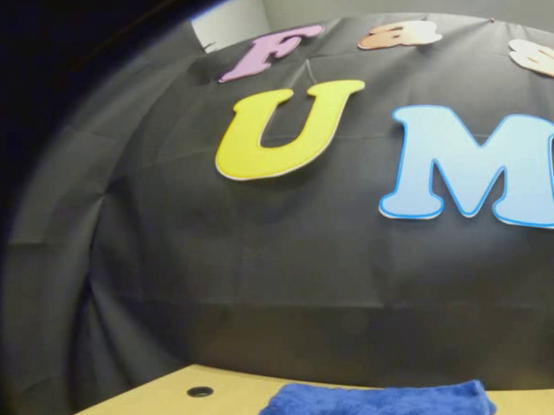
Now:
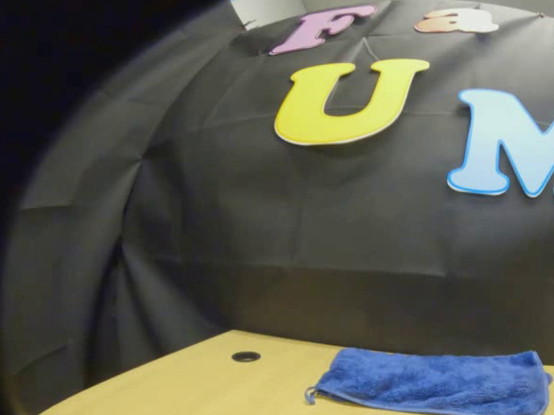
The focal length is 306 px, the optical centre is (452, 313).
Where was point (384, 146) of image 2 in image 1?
[318, 175]
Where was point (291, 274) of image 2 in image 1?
[238, 310]
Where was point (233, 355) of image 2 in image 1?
[189, 390]
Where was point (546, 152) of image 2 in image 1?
[484, 167]
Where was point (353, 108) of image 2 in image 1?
[287, 137]
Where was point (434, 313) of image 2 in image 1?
[375, 344]
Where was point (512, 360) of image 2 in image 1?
[455, 390]
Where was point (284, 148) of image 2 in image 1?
[224, 184]
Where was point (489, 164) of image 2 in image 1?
[422, 186]
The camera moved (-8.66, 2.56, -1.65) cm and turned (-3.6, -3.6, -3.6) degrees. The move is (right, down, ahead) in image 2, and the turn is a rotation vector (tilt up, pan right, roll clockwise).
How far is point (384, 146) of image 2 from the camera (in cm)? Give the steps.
Same point in image 1: (318, 175)
Lens distortion: too large to triangulate
Depth ≈ 57.5 cm
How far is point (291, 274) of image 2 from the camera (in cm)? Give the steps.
Same point in image 1: (238, 310)
Lens distortion: too large to triangulate
Depth ≈ 62.1 cm
